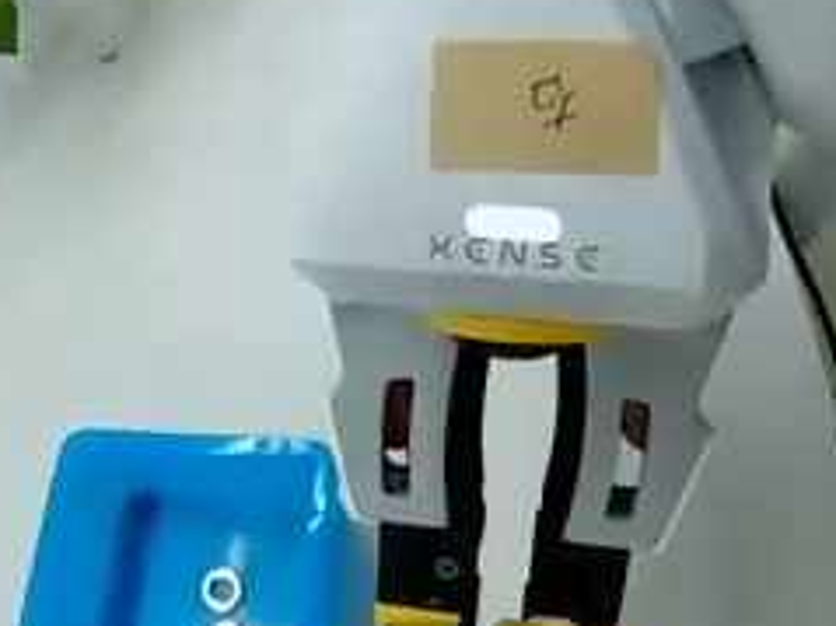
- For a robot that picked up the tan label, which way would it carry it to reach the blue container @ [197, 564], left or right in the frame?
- left
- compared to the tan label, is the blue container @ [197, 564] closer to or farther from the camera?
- farther
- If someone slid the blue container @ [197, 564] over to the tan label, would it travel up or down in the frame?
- up
